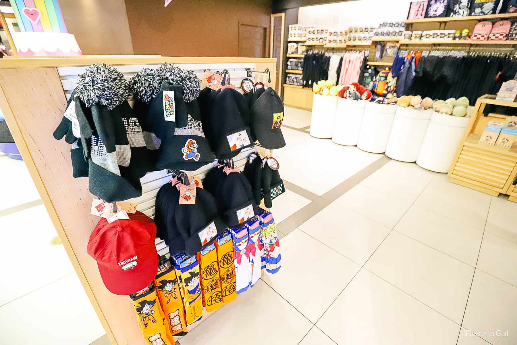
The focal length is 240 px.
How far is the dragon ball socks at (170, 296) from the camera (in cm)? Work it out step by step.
Edges: (160, 256), (180, 336)
True size ≈ 39.9 cm
Apparent size = √((180 - 160)² + (336 - 256)²) = 82 px
Distance from the camera = focal length · true size / apparent size = 240 · 39.9 / 82 = 116.8 cm
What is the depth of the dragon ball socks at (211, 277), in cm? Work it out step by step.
Edges: (206, 246), (215, 310)
True size ≈ 35.9 cm
Apparent size = √((215 - 206)² + (310 - 246)²) = 65 px
Distance from the camera = focal length · true size / apparent size = 240 · 35.9 / 65 = 132.6 cm
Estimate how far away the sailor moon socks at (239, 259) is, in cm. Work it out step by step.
Edges: (238, 227), (245, 291)
True size ≈ 36.8 cm
Apparent size = √((245 - 238)² + (291 - 227)²) = 64 px
Distance from the camera = focal length · true size / apparent size = 240 · 36.8 / 64 = 138.0 cm
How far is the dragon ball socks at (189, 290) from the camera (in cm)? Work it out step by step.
Edges: (184, 254), (195, 323)
True size ≈ 34.9 cm
Apparent size = √((195 - 184)² + (323 - 254)²) = 70 px
Distance from the camera = focal length · true size / apparent size = 240 · 34.9 / 70 = 119.7 cm
